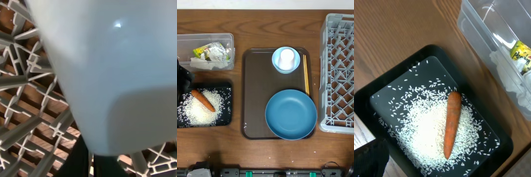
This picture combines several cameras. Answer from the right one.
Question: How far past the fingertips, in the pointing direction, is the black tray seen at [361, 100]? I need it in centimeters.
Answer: 18.1cm.

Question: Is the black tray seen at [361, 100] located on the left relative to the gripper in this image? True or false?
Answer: True.

